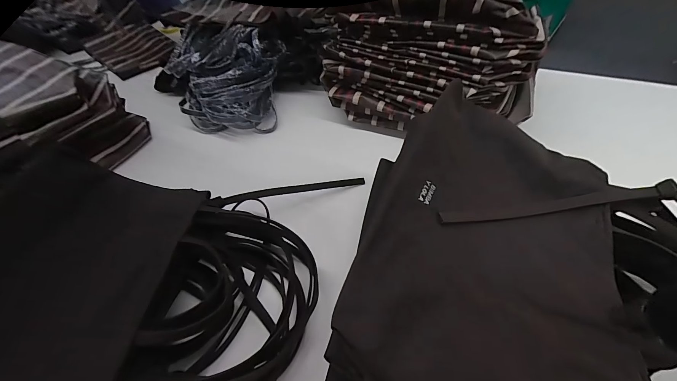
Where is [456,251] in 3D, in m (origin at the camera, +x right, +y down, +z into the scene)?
(0.136, 0.070, 0.337)

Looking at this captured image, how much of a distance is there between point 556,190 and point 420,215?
21.8 centimetres

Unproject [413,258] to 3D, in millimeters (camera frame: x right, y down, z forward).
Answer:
(82, 74, 318)

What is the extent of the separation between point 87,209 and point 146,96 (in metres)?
0.676

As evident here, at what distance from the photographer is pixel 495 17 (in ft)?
1.961

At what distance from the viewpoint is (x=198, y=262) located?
562 mm

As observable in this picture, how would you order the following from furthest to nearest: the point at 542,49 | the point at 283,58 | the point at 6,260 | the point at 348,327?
the point at 283,58 → the point at 542,49 → the point at 6,260 → the point at 348,327

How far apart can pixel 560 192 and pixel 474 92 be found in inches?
12.28

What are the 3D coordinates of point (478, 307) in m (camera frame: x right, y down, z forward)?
(0.141, 0.117, 0.293)

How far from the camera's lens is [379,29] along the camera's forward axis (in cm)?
70.8

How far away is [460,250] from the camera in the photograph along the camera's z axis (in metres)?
0.338

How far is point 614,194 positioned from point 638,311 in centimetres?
16.0

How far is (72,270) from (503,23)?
37.48 inches

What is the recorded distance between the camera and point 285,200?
2.179 ft

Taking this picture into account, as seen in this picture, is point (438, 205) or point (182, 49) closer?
point (438, 205)

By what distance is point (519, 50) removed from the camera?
59.8 centimetres

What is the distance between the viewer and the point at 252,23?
0.942 m

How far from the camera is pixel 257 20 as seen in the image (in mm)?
950

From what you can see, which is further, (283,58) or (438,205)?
(283,58)

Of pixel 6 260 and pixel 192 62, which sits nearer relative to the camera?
pixel 6 260

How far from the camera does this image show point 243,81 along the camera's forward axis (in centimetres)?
86.8

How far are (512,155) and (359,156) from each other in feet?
1.262

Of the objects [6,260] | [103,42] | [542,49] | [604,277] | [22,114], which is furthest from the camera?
[103,42]
